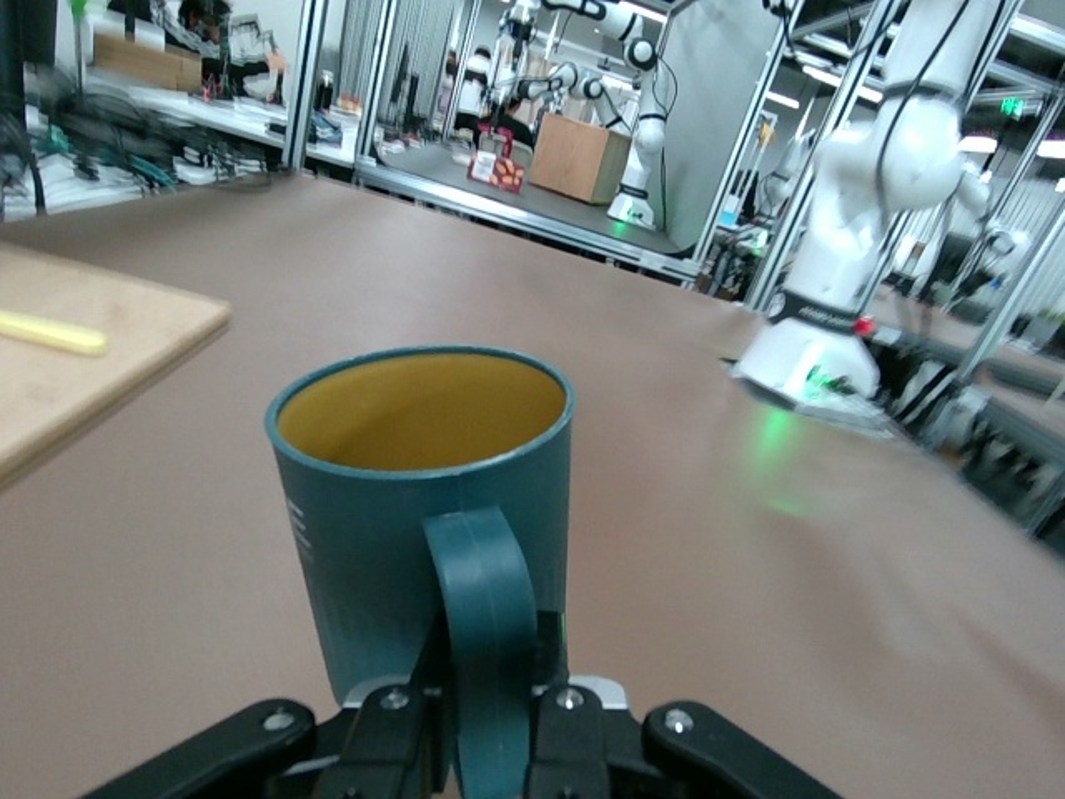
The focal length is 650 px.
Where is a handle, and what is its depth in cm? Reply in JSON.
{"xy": [483, 573], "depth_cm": 13.1}
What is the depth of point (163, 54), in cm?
229.0
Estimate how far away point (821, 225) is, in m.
0.905
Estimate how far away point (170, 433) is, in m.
0.425
